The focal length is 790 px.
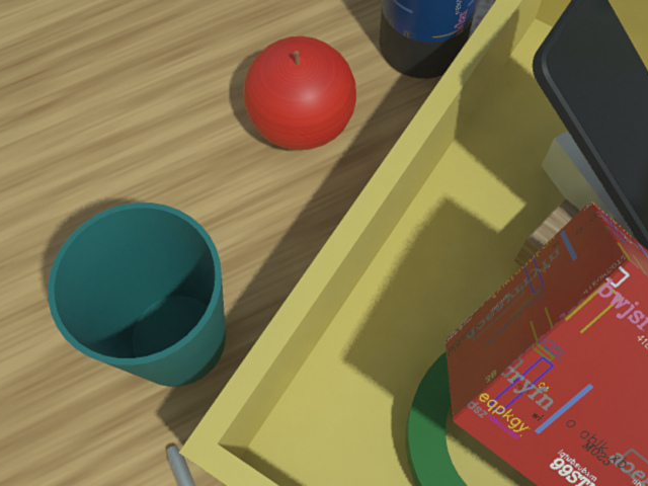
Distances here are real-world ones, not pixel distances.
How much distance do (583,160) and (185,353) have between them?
0.255 metres

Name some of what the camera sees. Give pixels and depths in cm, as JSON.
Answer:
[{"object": "phone", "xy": [627, 133], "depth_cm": 39.4}, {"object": "cup", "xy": [142, 293], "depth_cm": 45.9}]

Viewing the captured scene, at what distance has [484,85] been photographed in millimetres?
506

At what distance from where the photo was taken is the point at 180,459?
0.436 meters

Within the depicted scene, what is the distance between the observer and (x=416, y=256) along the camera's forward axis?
18.94 inches

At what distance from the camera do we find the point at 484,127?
514 mm

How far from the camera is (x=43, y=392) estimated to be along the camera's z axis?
0.460 m

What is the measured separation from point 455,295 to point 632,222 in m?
0.116

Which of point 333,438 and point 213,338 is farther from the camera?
point 333,438

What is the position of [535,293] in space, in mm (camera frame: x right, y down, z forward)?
(87, 21, 325)

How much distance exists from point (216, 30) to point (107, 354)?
0.257m

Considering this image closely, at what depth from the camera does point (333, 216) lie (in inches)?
19.60

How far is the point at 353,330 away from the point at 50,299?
6.80 inches

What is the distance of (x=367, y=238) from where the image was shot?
42.9 centimetres

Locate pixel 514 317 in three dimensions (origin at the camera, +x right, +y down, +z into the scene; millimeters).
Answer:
(79, 31, 326)

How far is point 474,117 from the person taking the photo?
0.517m
